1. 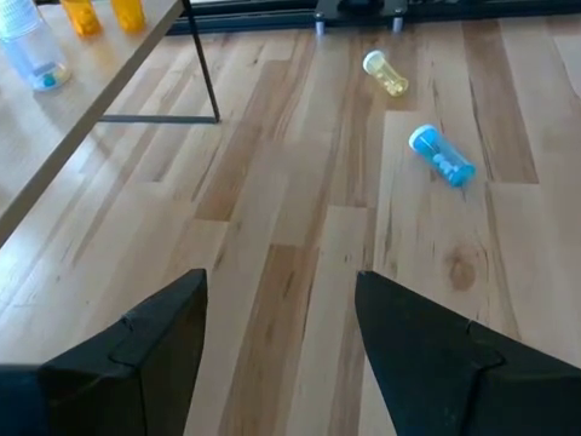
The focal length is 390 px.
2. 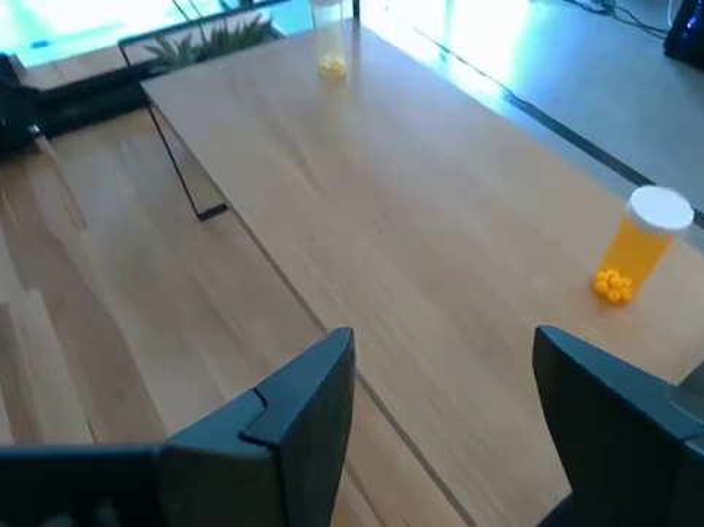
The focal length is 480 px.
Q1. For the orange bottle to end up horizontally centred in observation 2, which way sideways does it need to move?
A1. left

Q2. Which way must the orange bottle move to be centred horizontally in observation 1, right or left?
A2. right

